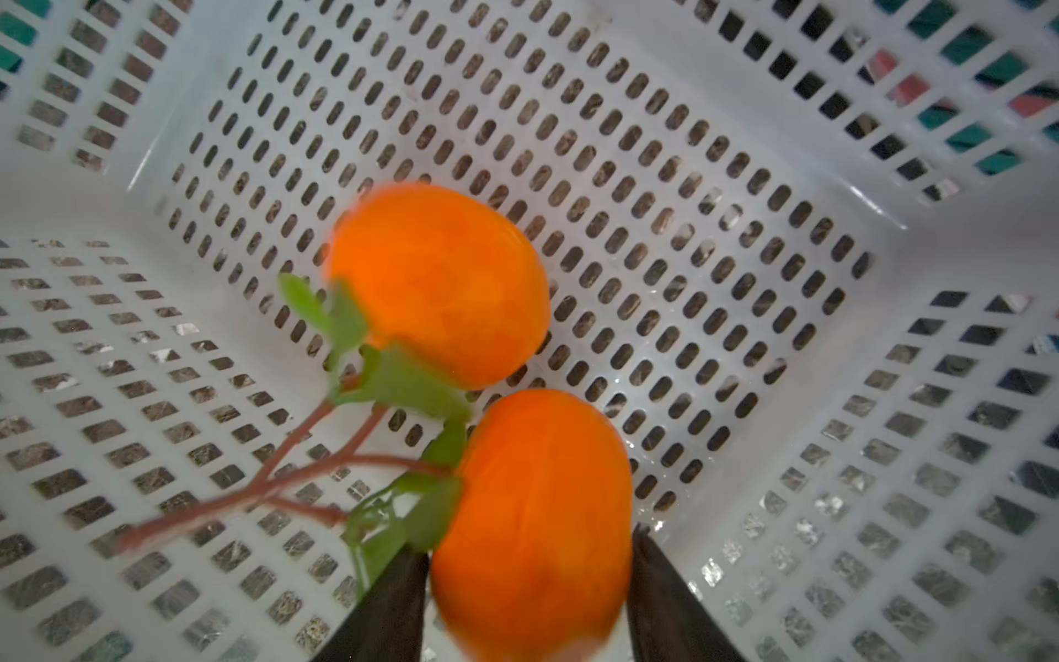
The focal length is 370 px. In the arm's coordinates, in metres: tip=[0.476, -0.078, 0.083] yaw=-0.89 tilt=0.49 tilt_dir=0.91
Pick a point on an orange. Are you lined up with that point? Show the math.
Orange: pixel (535, 553)
Going straight down, the gripper lands at: (526, 552)
Offset right in the picture ≈ 0.004 m
Offset up in the picture ≈ 0.008 m
Picture right, in the arm's axes = (cos(yaw), sin(yaw)) = (cos(-0.89), sin(-0.89)) = (0.629, -0.777)
Picture up, in the arm's axes = (-sin(yaw), cos(yaw)) = (0.777, 0.629)
Move = offset right × picture right + offset up × picture up = 0.004 × (0.629, -0.777) + 0.008 × (0.777, 0.629) = (0.009, 0.002) m
New position = tip + move = (0.476, -0.078) + (0.009, 0.002) = (0.485, -0.076) m
Distance to move = √(0.009² + 0.002²) = 0.009 m
Lined up (within 0.02 m)? 0.009 < 0.02, so yes
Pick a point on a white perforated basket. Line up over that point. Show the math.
White perforated basket: pixel (796, 244)
Going straight down, the gripper lands at: (526, 552)
Offset right in the picture ≈ 0.097 m
Offset up in the picture ≈ 0.086 m
Picture right, in the arm's axes = (cos(yaw), sin(yaw)) = (cos(-0.89), sin(-0.89)) = (0.629, -0.777)
Picture up, in the arm's axes = (-sin(yaw), cos(yaw)) = (0.777, 0.629)
Move = offset right × picture right + offset up × picture up = 0.097 × (0.629, -0.777) + 0.086 × (0.777, 0.629) = (0.128, -0.021) m
New position = tip + move = (0.476, -0.078) + (0.128, -0.021) = (0.604, -0.099) m
Distance to move = √(0.128² + (-0.021)²) = 0.130 m
Lined up before moving (within 0.02 m)? 0.130 ≥ 0.02, so no
